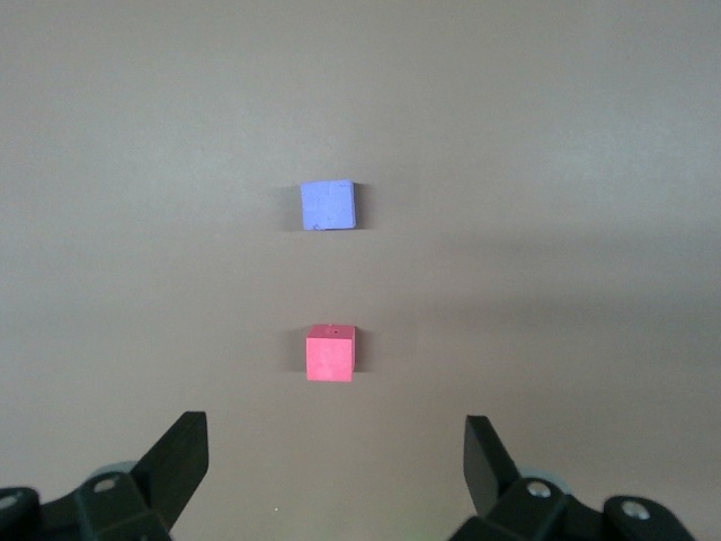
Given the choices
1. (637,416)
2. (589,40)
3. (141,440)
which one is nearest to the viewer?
(589,40)

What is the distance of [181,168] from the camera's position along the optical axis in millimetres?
596

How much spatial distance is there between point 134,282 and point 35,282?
0.15m

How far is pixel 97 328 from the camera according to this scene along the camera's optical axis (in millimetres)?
642

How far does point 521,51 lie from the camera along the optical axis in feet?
1.81

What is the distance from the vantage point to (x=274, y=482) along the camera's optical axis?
2.215 feet

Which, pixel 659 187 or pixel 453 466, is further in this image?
pixel 453 466

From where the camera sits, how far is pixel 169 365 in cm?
64.8

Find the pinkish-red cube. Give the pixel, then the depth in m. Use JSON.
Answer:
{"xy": [329, 355], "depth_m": 0.573}

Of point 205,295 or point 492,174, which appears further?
point 205,295

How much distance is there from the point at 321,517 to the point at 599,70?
75.1 centimetres

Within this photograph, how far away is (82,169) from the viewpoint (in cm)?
60.1

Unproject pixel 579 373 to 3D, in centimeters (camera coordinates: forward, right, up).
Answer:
(62.2, 30.9, -14.1)

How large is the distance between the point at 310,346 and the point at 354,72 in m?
0.36

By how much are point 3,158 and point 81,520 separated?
0.70 m

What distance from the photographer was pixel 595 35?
543mm

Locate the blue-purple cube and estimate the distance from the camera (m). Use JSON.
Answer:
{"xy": [328, 205], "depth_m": 0.539}

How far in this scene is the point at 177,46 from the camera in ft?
1.86

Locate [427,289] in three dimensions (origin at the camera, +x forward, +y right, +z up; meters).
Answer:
(0.610, 0.088, -0.019)
